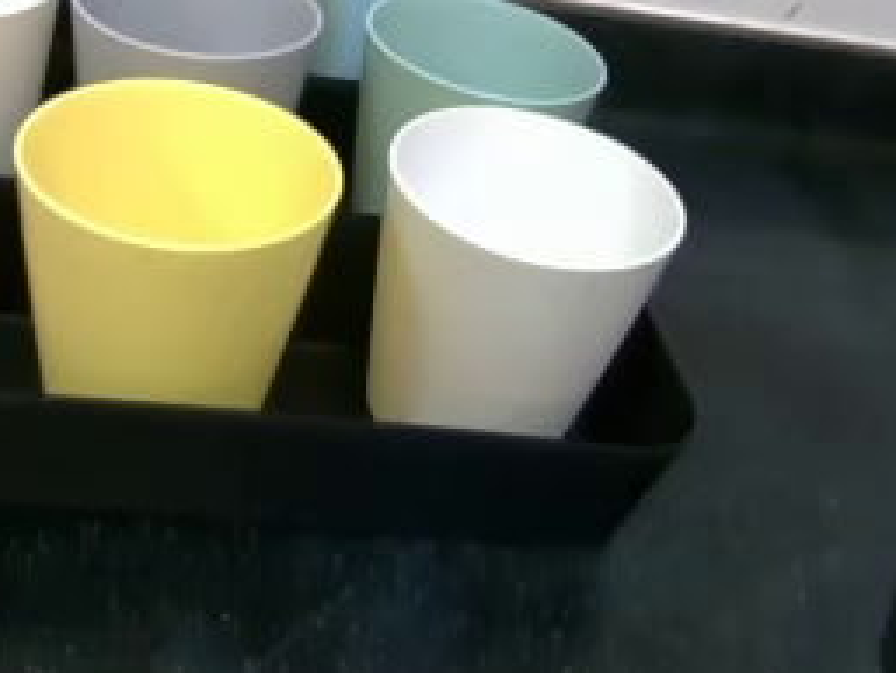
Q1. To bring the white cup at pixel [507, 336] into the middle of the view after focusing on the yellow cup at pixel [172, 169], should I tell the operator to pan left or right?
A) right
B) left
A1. A

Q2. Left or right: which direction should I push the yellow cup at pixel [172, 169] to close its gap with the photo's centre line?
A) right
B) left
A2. A

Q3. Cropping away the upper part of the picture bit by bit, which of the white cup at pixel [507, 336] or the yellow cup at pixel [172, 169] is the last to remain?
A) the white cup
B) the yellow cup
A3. A

